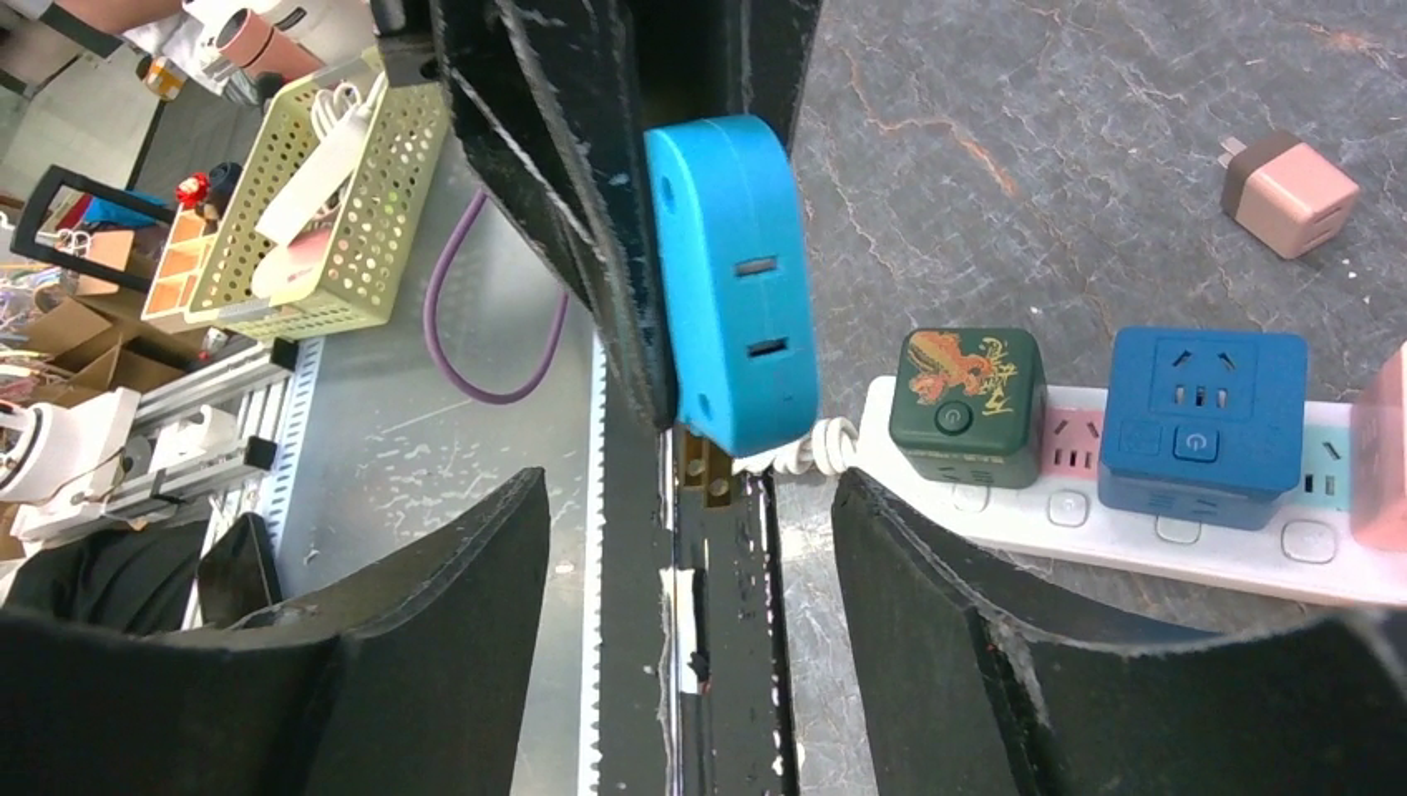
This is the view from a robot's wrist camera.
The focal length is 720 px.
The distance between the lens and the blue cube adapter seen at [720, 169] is 0.103 metres.
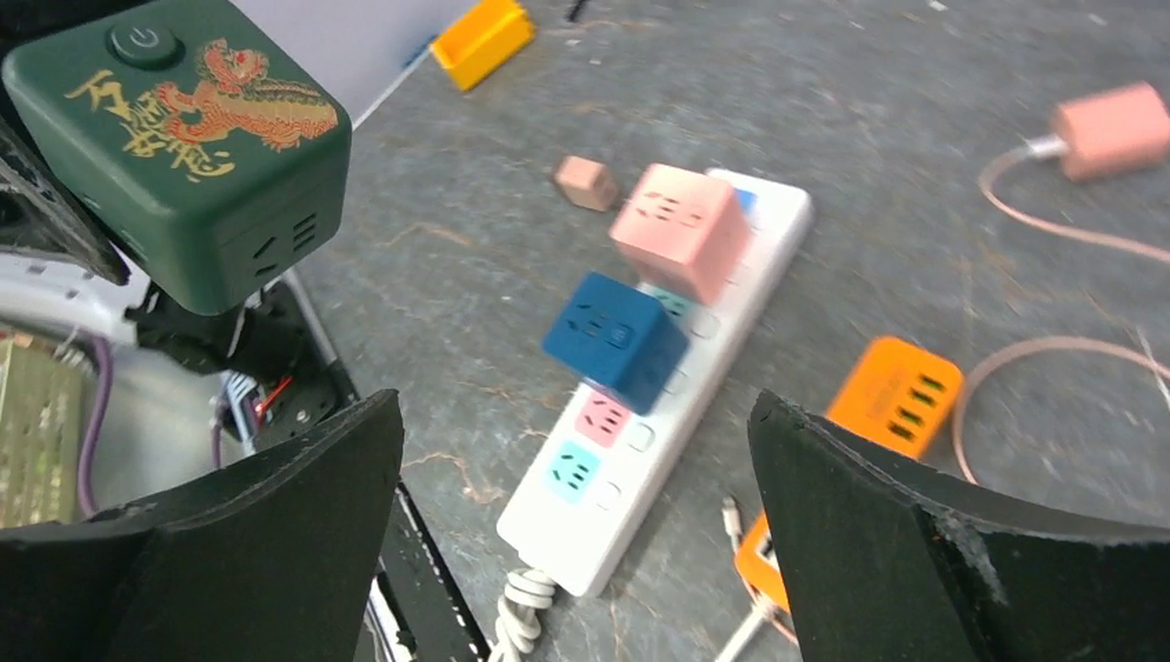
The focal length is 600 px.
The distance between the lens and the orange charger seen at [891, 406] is 0.322 metres.
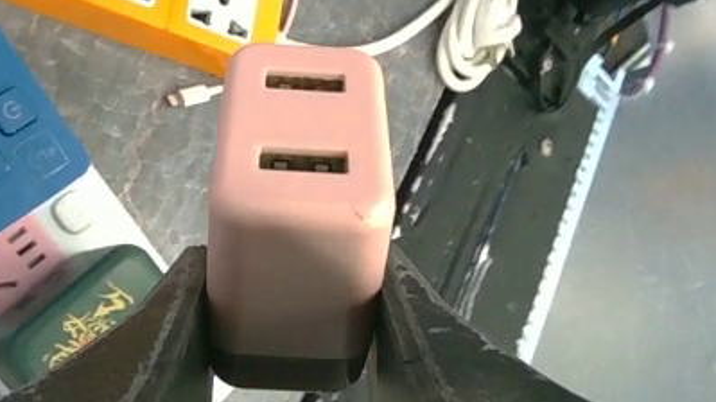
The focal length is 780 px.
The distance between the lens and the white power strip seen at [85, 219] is 0.311 metres.
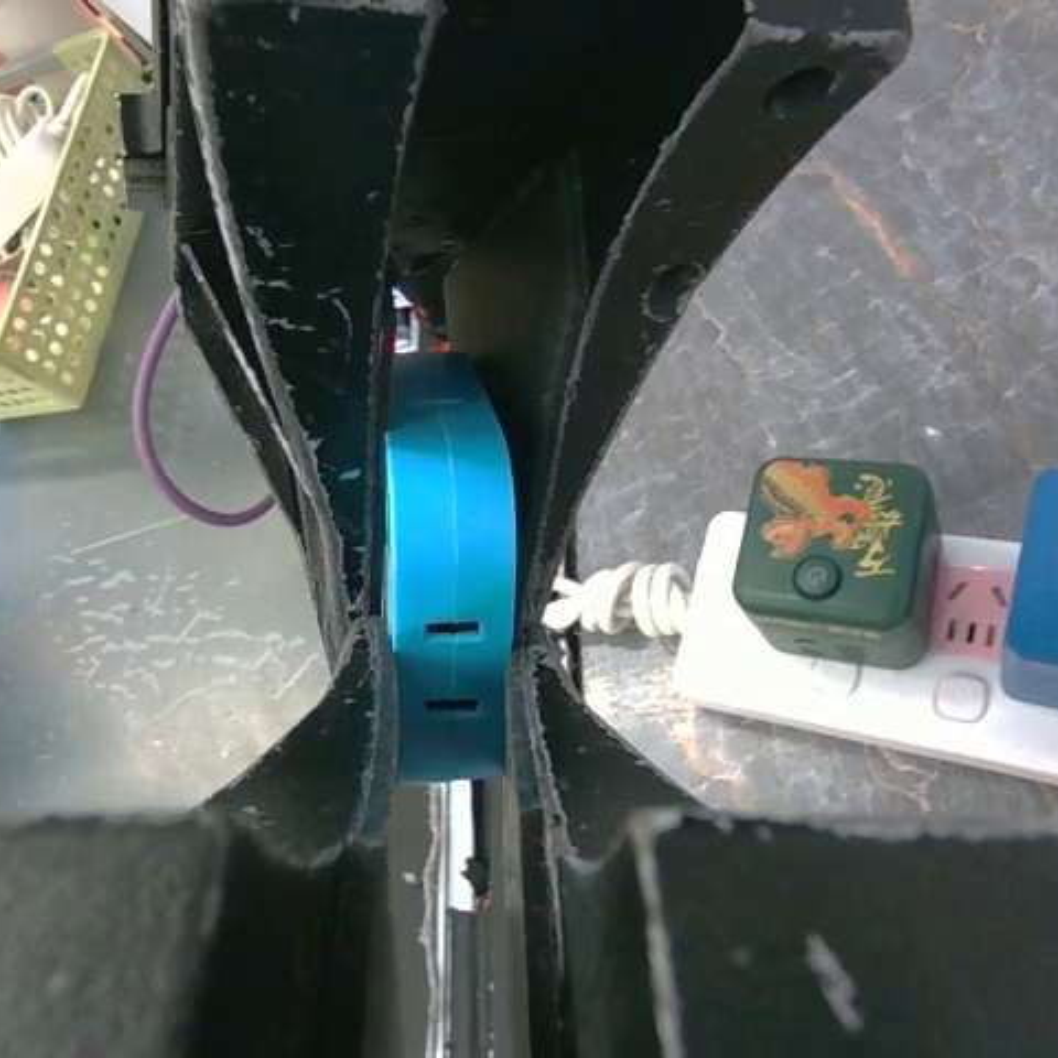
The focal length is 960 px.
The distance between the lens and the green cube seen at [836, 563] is 0.303 metres.
